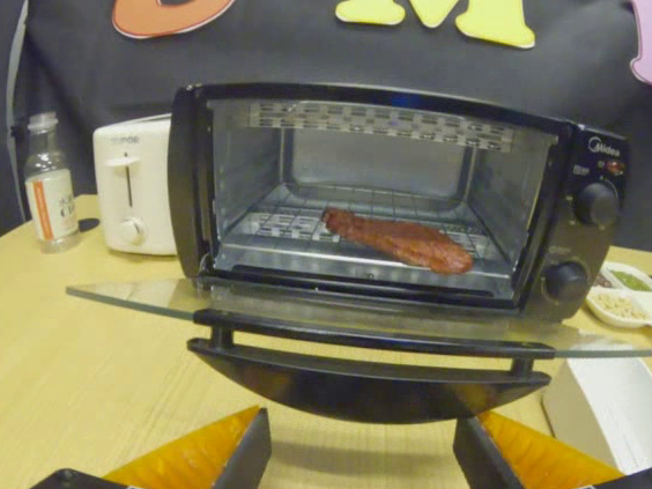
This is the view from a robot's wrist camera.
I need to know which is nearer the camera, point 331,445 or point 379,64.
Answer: point 331,445
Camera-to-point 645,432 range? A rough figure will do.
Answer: roughly 0.14 m
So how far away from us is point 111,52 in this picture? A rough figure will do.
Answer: roughly 0.52 m
